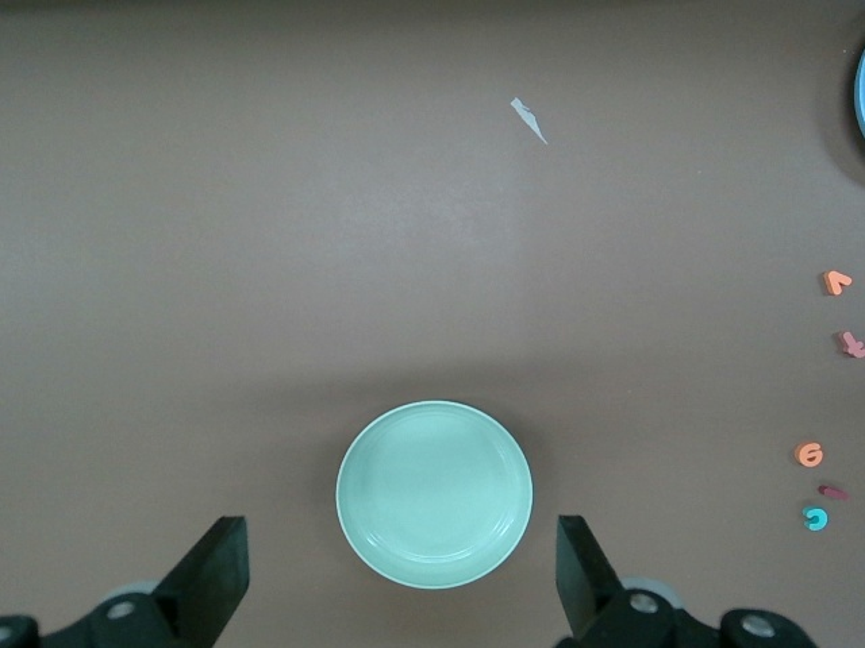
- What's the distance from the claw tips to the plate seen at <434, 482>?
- 39.0cm.
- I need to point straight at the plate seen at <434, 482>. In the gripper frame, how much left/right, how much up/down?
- 0.7cm to the right, then 12.9cm down.
